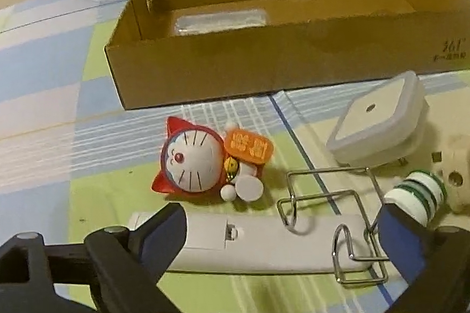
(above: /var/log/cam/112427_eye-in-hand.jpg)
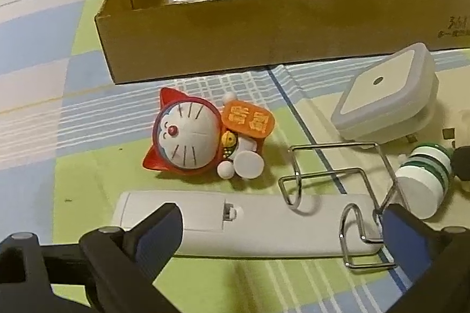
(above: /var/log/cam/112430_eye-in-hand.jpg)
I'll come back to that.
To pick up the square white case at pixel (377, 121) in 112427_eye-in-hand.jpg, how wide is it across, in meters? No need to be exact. roughly 0.07 m
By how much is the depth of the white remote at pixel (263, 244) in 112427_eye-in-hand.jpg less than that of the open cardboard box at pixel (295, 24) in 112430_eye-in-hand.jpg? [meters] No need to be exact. 0.09 m
